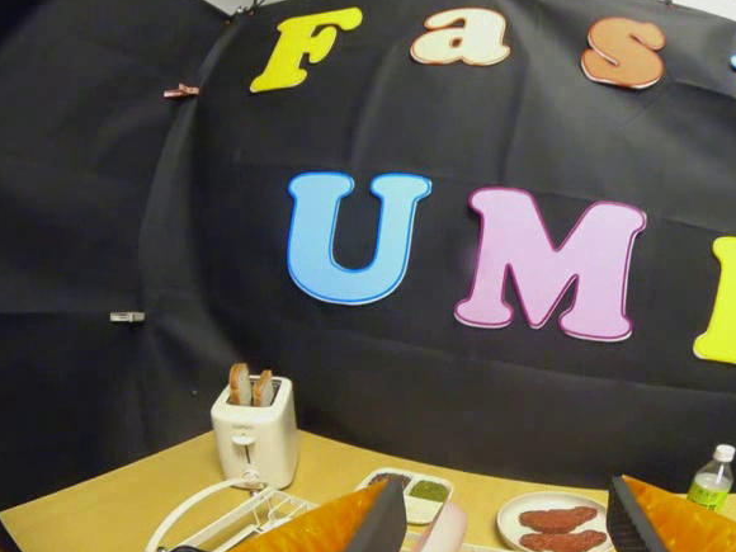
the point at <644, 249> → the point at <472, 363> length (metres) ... 0.423
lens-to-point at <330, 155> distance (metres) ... 0.887
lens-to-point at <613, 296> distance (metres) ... 0.673
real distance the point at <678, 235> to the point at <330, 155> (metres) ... 0.750
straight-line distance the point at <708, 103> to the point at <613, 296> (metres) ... 0.575
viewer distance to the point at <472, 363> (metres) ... 0.762
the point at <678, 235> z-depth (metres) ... 0.635
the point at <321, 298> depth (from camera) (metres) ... 0.873
